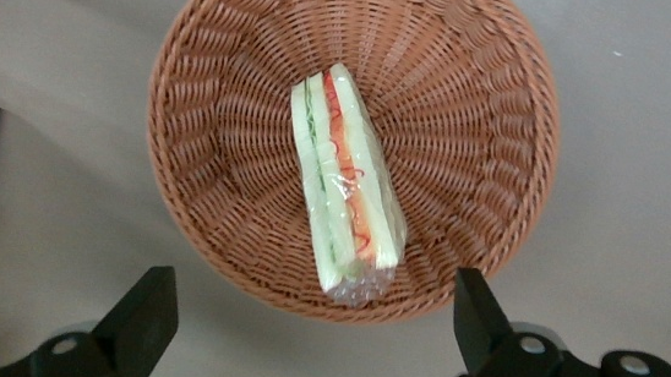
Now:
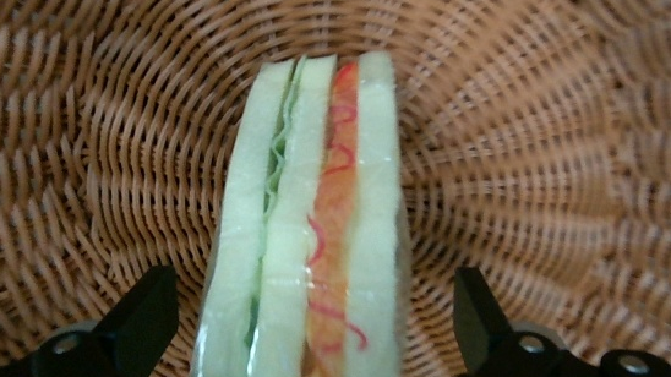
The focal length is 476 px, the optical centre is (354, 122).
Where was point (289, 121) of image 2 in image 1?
[311, 106]
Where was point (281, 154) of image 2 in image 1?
[312, 121]
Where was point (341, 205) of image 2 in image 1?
[339, 129]
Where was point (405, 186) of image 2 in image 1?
[378, 118]
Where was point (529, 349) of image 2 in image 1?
on the gripper
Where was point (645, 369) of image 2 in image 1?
on the gripper
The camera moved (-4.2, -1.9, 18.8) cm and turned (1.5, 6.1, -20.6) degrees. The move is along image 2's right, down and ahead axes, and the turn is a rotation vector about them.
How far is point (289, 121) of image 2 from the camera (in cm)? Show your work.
Same point in image 1: (311, 106)
Lens distortion: small
Without the rotation = (311, 106) rotated by (-1.5, -6.1, 20.6) degrees = (267, 95)
Shift in y = 95 − 121 = -26 px
Pixels from centre = 95 − 122 = -27 px
Depth = (focal length × move down − pixels from centre × move ahead) ÷ shift = (476 × (-1.9) − (-27) × 18.8) ÷ (-26) = (-904.4 − (-507.6)) ÷ (-26) = -396.8 ÷ (-26) = 15.3 cm
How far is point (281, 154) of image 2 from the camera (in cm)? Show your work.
Same point in image 1: (312, 121)
Lens distortion: small
Without the rotation = (312, 121) rotated by (-1.5, -6.1, 20.6) degrees = (262, 109)
Shift in y = 109 − 154 = -45 px
Pixels from centre = 109 − 122 = -13 px
Depth = (focal length × move down − pixels from centre × move ahead) ÷ shift = (476 × (-1.9) − (-13) × 18.8) ÷ (-45) = (-904.4 − (-244.4)) ÷ (-45) = -660 ÷ (-45) = 14.7 cm
